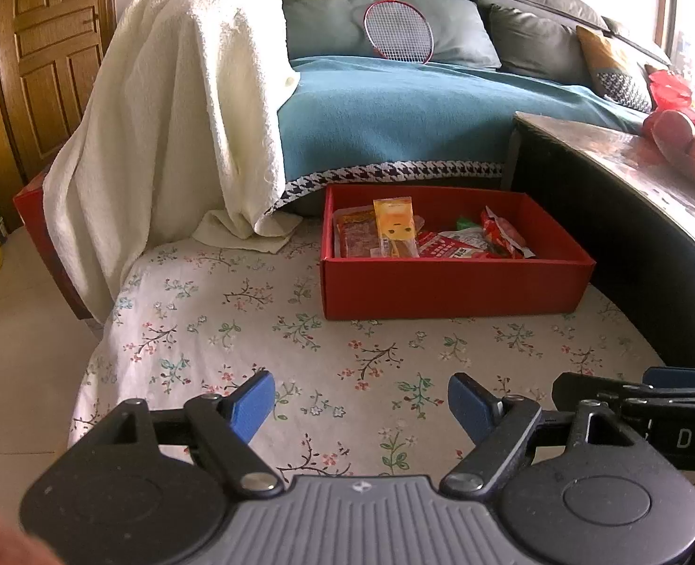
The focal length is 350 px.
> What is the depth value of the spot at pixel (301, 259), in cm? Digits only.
41.1
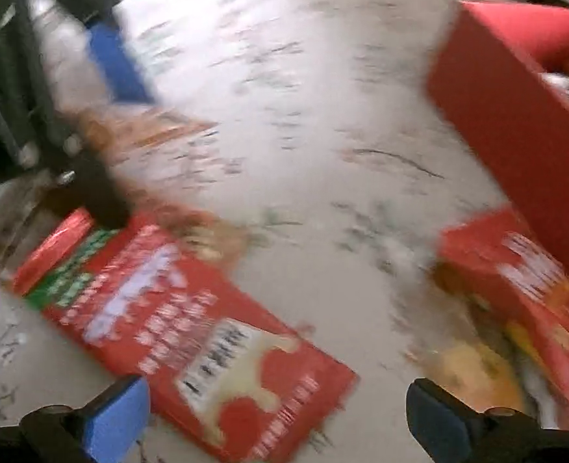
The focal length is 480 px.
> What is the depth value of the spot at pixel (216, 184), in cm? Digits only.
22.7
